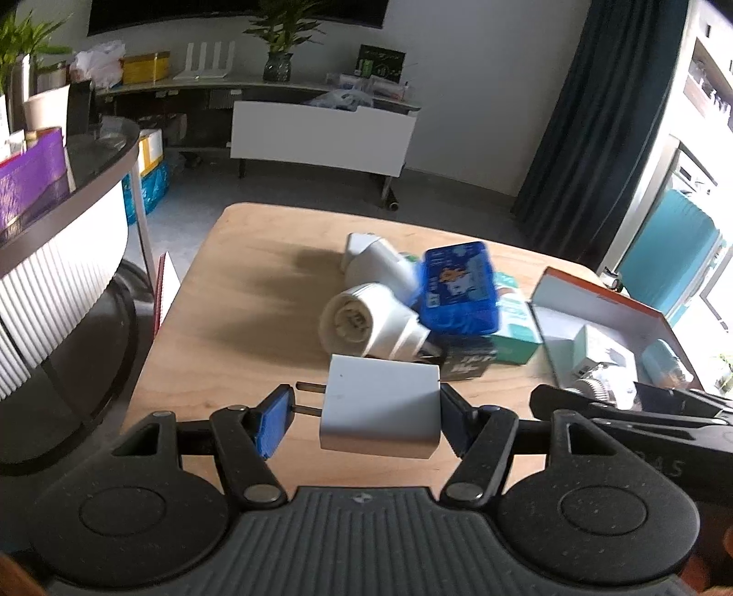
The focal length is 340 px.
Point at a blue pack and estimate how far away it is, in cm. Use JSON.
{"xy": [459, 292], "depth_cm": 24.7}
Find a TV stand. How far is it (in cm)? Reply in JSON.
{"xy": [255, 118], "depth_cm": 91.0}
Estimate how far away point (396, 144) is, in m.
1.02
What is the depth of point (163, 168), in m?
1.01
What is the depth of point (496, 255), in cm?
42.9
